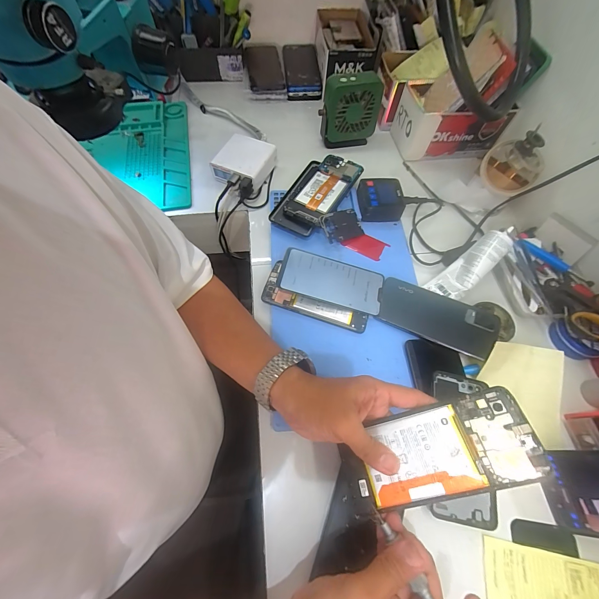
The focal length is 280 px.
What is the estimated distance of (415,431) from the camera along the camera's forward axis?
26.5cm

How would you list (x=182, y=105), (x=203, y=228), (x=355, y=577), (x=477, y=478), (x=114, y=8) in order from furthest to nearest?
1. (x=182, y=105)
2. (x=203, y=228)
3. (x=114, y=8)
4. (x=477, y=478)
5. (x=355, y=577)

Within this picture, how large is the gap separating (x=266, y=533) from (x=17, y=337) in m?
0.292

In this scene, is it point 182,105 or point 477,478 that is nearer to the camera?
point 477,478

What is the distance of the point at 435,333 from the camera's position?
0.378 meters

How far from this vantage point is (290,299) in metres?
0.397

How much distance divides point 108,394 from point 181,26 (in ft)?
2.418

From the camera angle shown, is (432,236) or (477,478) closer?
(477,478)

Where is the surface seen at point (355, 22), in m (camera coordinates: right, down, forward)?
(0.127, -0.633, 0.644)

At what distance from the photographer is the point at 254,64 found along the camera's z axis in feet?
2.271

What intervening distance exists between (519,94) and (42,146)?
65.5 cm

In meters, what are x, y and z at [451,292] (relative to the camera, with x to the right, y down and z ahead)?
(0.218, -0.010, 0.405)

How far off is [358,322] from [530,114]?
0.481 metres

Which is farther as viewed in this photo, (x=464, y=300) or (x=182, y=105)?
(x=182, y=105)

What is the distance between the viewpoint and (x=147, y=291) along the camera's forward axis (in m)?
0.251

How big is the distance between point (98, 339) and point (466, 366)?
40.9 cm

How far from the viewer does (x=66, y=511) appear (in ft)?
0.624

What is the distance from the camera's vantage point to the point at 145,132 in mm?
562

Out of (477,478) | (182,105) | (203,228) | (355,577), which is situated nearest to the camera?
(355,577)

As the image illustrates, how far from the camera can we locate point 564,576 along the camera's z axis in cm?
29.2

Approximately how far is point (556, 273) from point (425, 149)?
304mm

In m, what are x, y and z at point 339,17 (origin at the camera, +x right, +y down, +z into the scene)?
(0.088, -0.624, 0.626)

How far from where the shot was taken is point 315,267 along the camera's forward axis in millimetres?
406
